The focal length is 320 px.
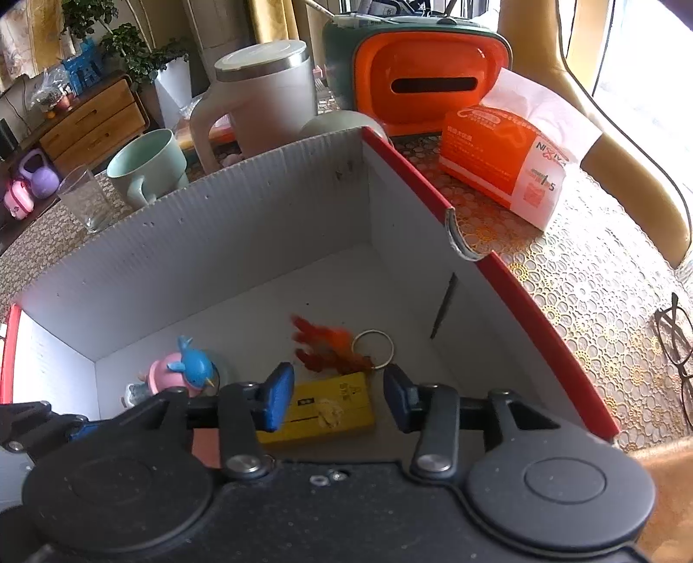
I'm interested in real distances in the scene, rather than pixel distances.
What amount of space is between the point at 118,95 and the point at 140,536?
1628mm

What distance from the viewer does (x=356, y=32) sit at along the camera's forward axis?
217mm

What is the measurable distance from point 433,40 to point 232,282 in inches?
11.01

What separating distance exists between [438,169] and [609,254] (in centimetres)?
19.4

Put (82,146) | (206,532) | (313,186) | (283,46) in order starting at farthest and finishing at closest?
(82,146), (283,46), (313,186), (206,532)

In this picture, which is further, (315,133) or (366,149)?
(315,133)

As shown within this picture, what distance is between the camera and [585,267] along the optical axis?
0.746 ft

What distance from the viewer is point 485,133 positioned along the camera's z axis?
0.763 feet

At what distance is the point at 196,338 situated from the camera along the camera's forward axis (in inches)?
8.77

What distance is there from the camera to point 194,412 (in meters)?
0.080

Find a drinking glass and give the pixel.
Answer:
[84, 201]

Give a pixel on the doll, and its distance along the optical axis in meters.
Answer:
(182, 373), 0.164 meters

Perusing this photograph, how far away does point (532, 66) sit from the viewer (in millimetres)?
461

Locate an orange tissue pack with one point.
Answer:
(498,160)

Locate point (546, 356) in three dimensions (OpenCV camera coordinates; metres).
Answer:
(0.074, 0.022, 0.098)

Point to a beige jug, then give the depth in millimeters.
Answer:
(260, 99), 227 millimeters

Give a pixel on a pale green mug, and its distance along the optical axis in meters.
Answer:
(142, 169), 0.244 meters

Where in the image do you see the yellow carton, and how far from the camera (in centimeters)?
(334, 406), 16.2 centimeters

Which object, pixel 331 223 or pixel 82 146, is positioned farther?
pixel 82 146

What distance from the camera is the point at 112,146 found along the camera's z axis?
1.109 m

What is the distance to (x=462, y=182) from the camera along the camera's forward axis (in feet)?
0.922

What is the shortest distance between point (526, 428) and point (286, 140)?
28.4cm

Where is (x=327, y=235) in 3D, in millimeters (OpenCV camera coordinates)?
(-10, -44, 231)
